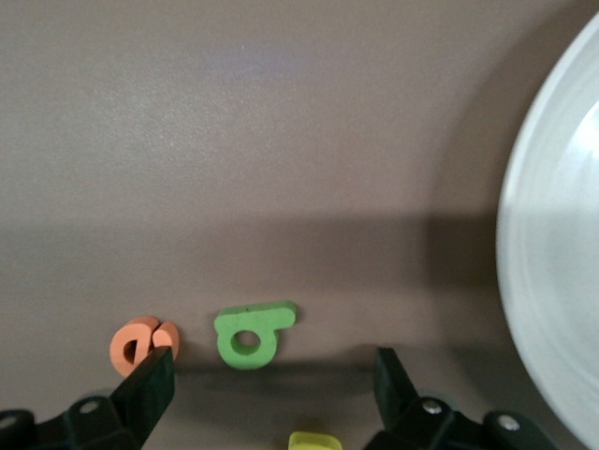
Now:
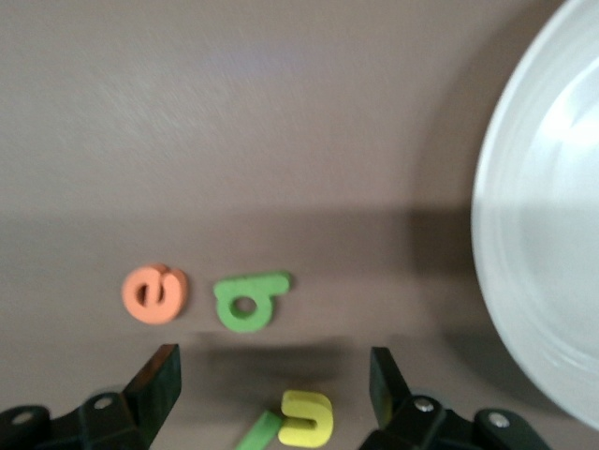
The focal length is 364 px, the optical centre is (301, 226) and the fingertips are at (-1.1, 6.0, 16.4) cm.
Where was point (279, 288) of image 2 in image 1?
[284, 321]
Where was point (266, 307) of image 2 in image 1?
[270, 342]
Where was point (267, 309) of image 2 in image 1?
[271, 345]
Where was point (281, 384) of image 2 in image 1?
[287, 425]
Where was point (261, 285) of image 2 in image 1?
[265, 318]
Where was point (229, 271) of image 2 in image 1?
[230, 303]
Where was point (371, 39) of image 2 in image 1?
[381, 53]
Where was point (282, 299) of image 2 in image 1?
[288, 333]
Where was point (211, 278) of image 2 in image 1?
[210, 311]
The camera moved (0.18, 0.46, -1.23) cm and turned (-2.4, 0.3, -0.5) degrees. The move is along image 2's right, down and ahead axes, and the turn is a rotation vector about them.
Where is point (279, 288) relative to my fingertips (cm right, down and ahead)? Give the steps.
Match in image 1: (284, 321)
Lens distortion: small
Corrected for the turn = (284, 321) rotated by (2.4, -0.3, 0.5) degrees = (282, 305)
Disparity in y = 305 - 288 = 17 px
Pixels from centre = 305 - 226 = 79 px
Depth = (focal length * move down - pixels from centre * move ahead) / disparity = (364 * 0.46 - 79 * (-1.23)) / 17 = (167.44 - (-97.17)) / 17 = 264.61 / 17 = 15.6 cm
Right of the camera = (x - centre x) * depth / focal length = (279 - 301) * 15.6 / 364 = -0.9 cm
Down from the camera = (y - centre y) * depth / focal length = (288 - 226) * 15.6 / 364 = 2.7 cm
Offset = (right, down, depth) - fingertips = (-0.9, 2.7, 15.6) - (-1.1, 6.0, 16.4) = (0.2, -3.3, -0.8) cm
Between the fingers? no
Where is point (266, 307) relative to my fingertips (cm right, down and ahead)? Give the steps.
Match in image 1: (270, 342)
Lens distortion: small, but the parallax is too slight for a reliable depth
Depth ≈ 15.6 cm
Right of the camera = (x - centre x) * depth / focal length = (266 - 301) * 15.6 / 364 = -1.5 cm
Down from the camera = (y - centre y) * depth / focal length = (307 - 226) * 15.6 / 364 = 3.5 cm
Offset = (right, down, depth) - fingertips = (-1.5, 3.5, 15.6) - (-1.1, 6.0, 16.4) = (-0.4, -2.5, -0.8) cm
Between the fingers? no
